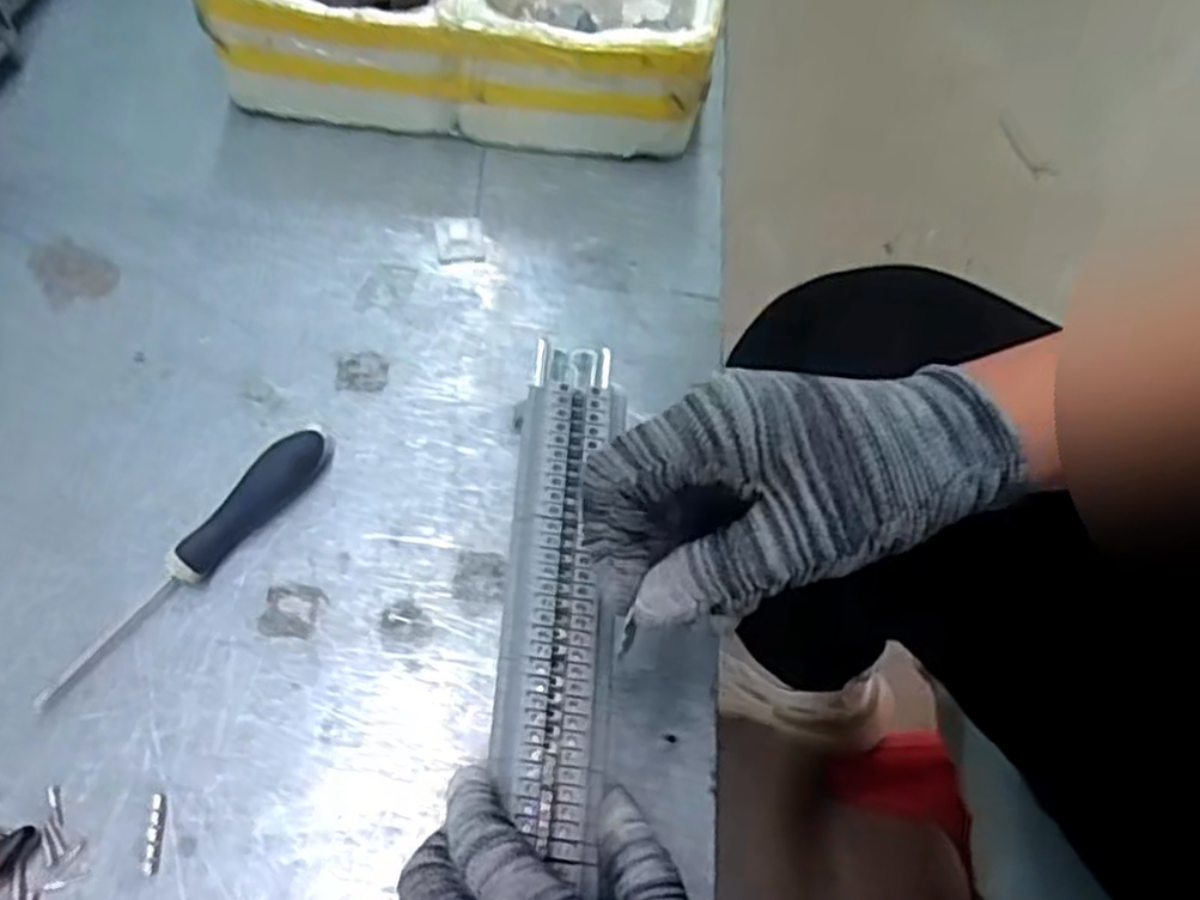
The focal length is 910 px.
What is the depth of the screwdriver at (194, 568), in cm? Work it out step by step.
Opposite edges: (43, 714), (324, 434)
Real size across the view ≈ 16.9 cm
Apparent size = √((324 − 43)² + (714 − 434)²) = 397 px
Depth = focal length × real size / apparent size = 910 × 16.9 / 397 = 38.7 cm
